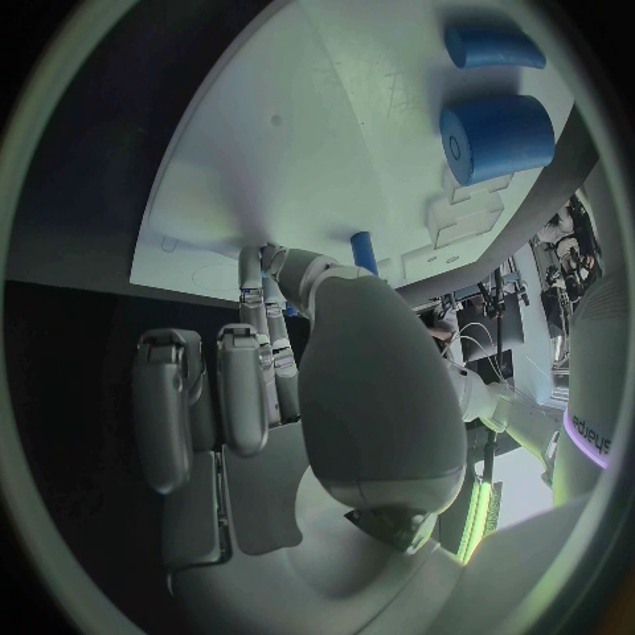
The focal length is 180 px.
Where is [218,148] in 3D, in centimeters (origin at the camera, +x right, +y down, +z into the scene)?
(-4.2, -6.1, 6.0)

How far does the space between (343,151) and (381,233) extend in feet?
0.297

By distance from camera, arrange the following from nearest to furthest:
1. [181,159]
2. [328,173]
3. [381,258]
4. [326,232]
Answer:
[181,159]
[328,173]
[326,232]
[381,258]

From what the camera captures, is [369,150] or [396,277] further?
[396,277]

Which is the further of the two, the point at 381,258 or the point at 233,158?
the point at 381,258

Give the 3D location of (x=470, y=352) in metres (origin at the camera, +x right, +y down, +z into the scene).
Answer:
(1.330, 0.237, 1.145)

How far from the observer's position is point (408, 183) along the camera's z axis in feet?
0.320

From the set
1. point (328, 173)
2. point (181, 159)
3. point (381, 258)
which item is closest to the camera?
point (181, 159)

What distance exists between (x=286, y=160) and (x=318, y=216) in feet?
0.158

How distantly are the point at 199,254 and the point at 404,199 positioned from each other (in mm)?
165

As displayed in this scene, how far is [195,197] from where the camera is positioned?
7.9cm

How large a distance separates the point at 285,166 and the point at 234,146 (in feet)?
0.089

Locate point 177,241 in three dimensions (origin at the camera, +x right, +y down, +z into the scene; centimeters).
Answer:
(-9.9, -4.5, 10.5)

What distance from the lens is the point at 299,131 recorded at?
0.064 m

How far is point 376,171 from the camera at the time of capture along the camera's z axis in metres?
0.090

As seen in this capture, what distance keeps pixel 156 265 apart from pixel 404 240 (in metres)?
0.241

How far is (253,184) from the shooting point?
0.279 feet

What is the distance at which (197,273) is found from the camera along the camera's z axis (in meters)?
0.151

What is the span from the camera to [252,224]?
0.372ft

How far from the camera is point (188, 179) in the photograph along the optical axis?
6.7 cm

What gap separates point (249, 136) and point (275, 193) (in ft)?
0.117

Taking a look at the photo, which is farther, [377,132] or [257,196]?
[257,196]

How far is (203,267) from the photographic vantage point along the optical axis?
0.146 meters
